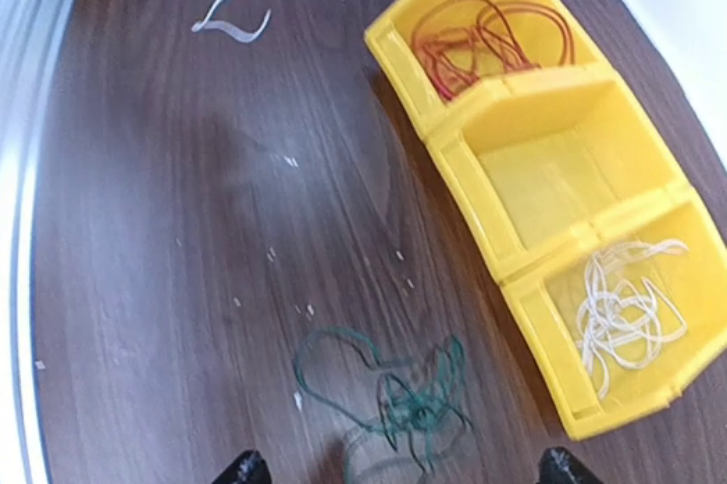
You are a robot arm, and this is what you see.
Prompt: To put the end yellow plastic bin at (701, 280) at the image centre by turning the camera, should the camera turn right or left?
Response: right

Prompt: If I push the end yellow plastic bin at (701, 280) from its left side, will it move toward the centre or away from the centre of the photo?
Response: away from the centre

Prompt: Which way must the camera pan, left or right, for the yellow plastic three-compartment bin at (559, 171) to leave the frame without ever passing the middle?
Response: left

